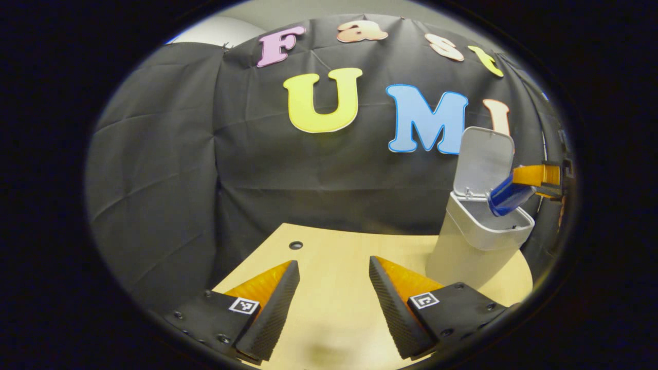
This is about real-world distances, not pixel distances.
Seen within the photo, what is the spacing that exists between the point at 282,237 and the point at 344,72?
895 millimetres

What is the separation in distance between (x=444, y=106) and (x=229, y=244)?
1.552m

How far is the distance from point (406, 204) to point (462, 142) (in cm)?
42.4

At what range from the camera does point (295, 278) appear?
0.445 ft

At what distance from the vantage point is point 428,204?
63.6 centimetres

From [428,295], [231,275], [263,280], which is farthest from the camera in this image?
[231,275]

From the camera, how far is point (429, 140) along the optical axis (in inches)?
22.16

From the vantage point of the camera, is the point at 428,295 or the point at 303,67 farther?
the point at 303,67

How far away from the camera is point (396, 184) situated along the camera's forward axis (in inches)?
25.64

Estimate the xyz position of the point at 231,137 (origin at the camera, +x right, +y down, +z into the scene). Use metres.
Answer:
(-0.548, -0.327, 0.766)

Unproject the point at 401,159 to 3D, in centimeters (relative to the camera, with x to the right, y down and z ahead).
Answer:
(29.6, -13.6, 61.8)

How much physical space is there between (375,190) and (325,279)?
445mm

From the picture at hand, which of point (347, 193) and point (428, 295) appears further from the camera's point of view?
point (347, 193)

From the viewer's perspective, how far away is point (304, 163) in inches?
28.21

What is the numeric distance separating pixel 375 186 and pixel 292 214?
432mm

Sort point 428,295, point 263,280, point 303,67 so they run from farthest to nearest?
point 303,67 → point 263,280 → point 428,295

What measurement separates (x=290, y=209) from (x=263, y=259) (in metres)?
0.323

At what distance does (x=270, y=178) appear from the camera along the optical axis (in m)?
0.778

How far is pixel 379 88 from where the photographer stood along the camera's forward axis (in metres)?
0.551

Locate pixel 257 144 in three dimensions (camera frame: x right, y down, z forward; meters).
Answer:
(-0.357, -0.253, 0.740)

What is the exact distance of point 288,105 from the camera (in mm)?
649

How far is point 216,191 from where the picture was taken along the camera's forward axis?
87.0 centimetres
